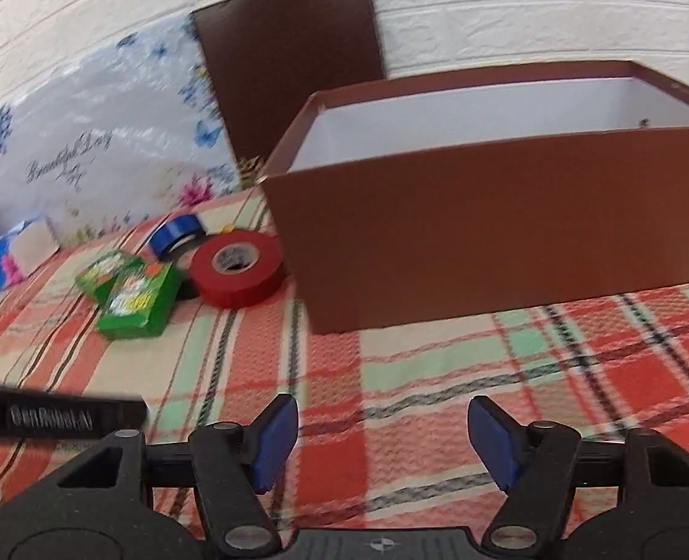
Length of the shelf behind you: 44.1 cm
Is the point at column 329, row 393 more than 10 centimetres from where the picture was taken? True or false? True
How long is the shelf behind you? The shelf behind me is 44.1 cm long.
Depth check: which is nearer the camera, the point at column 423, row 468 or the point at column 317, row 424? point at column 423, row 468
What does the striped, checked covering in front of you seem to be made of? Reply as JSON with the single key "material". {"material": "fabric"}
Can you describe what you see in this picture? An open brown box with a white inside sits on a plaid-covered surface, with rolls of tape and small green packets to its left and a gripper's jaws in front.
Assess if the whole brown box at column 506, row 216 is at a larger distance from the camera than the blue tape roll at column 175, row 237. True or false? False
